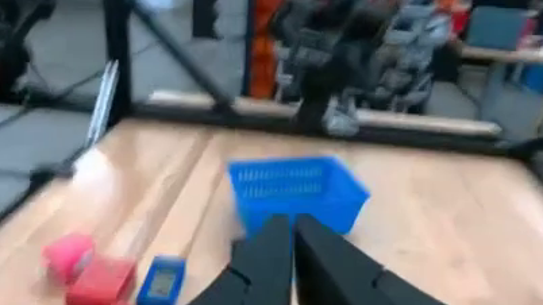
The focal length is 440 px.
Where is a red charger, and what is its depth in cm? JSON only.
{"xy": [103, 286], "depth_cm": 39.4}
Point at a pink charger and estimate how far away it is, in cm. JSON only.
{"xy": [66, 254], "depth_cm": 42.6}
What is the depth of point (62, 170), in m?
0.629
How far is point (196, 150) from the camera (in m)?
0.735
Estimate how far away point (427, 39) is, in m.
2.122
